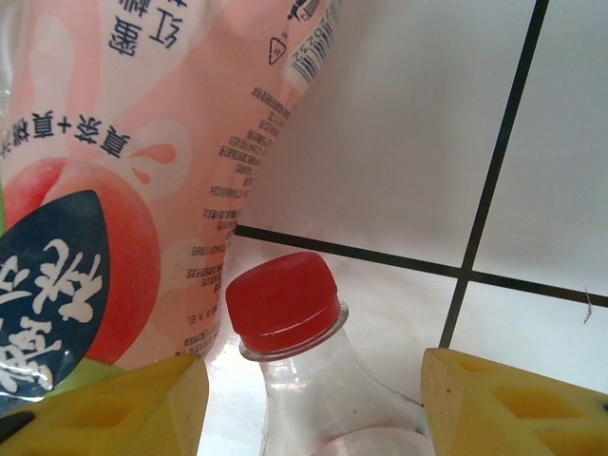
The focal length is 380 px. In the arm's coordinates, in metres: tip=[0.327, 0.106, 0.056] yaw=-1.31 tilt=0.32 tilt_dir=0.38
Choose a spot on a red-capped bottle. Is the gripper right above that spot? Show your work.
Red-capped bottle: at (285, 310)
Going straight down, the gripper lands at: (312, 356)
Offset right in the picture ~ -0.006 m
Offset up in the picture ~ 0.015 m
Picture right, in the arm's axes = (cos(yaw), sin(yaw)) = (cos(-1.31), sin(-1.31)) = (0.258, -0.966)
Picture up, in the arm's axes = (-sin(yaw), cos(yaw)) = (0.966, 0.258)
Move = offset right * picture right + offset up * picture up = -0.006 * (0.258, -0.966) + 0.015 * (0.966, 0.258) = (0.013, 0.010) m
New position = tip + move = (0.327, 0.106) + (0.013, 0.010) = (0.340, 0.116) m
Length of the move = sqrt(0.013**2 + 0.010**2) = 0.016 m
Lined up (within 0.02 m)? 0.016 < 0.02, so yes
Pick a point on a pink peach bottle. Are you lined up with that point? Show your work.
Pink peach bottle: at (95, 190)
Going straight down, the gripper lands at: (312, 356)
Offset right in the picture ~ -0.041 m
Offset up in the picture ~ 0.046 m
Picture right, in the arm's axes = (cos(yaw), sin(yaw)) = (cos(-1.31), sin(-1.31)) = (0.258, -0.966)
Picture up, in the arm's axes = (-sin(yaw), cos(yaw)) = (0.966, 0.258)
Move = offset right * picture right + offset up * picture up = -0.041 * (0.258, -0.966) + 0.046 * (0.966, 0.258) = (0.034, 0.051) m
New position = tip + move = (0.327, 0.106) + (0.034, 0.051) = (0.361, 0.157) m
Length of the move = sqrt(0.034**2 + 0.051**2) = 0.061 m
Lined up (within 0.02 m)? 0.061 >= 0.02, so no
